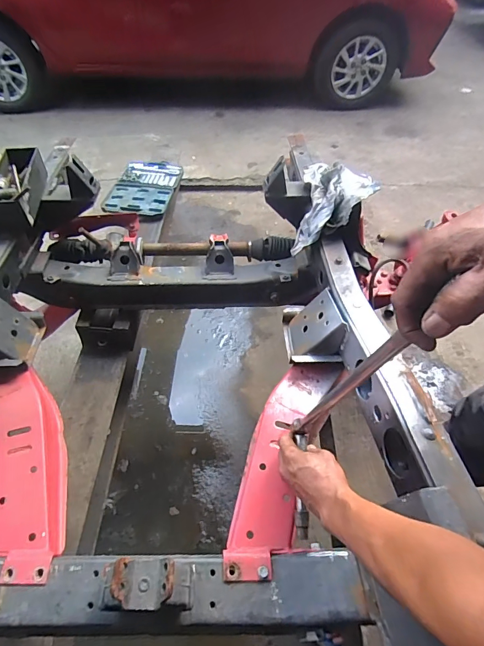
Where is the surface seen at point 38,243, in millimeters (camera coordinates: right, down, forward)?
(-496, -195, 889)

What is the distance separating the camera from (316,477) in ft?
1.66

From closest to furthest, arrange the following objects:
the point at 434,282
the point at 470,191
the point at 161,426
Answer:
the point at 434,282 < the point at 161,426 < the point at 470,191

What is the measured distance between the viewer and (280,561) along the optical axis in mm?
543

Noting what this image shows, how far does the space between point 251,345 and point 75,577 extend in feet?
3.35

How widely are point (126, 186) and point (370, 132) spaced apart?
1.71m

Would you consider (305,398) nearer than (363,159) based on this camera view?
Yes

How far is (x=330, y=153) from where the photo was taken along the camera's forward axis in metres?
2.24

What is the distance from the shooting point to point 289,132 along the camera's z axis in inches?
94.32

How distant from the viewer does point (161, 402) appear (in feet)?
4.24

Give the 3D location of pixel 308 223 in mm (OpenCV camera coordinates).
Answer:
(144, -218, 828)

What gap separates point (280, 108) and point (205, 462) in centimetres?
233.1

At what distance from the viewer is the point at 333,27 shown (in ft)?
7.38

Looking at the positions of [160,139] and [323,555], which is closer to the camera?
[323,555]

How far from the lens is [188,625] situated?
19.71 inches

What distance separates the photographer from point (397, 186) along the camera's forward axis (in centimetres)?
205.7

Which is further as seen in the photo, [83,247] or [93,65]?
[93,65]

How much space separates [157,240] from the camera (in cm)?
131.0

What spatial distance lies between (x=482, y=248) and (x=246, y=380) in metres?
1.16

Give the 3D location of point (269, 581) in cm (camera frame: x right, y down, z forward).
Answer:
(3.6, 35.5, 53.0)

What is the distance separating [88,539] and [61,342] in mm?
713

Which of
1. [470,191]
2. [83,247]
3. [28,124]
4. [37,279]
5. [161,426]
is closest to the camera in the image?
[37,279]

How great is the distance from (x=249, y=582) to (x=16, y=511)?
367 millimetres
